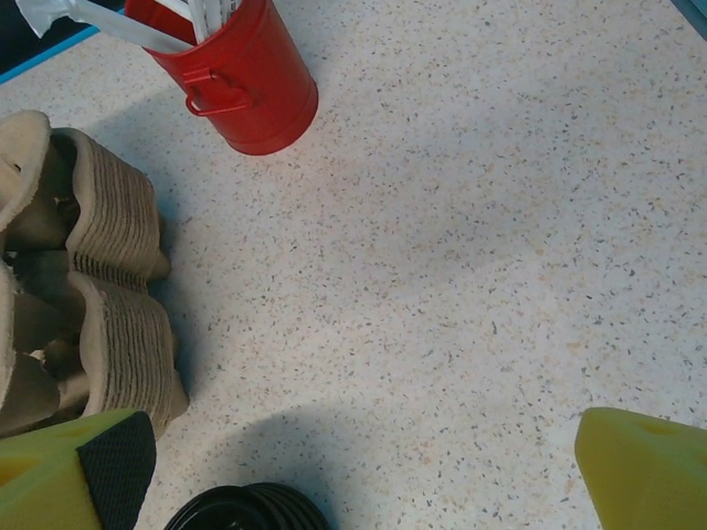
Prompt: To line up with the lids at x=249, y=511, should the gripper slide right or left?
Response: Left.

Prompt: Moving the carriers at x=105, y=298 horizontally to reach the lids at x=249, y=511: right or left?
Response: Right.

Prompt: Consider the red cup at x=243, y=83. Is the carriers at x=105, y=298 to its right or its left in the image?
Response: Left.

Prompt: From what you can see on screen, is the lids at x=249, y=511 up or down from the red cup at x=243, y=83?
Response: Down.

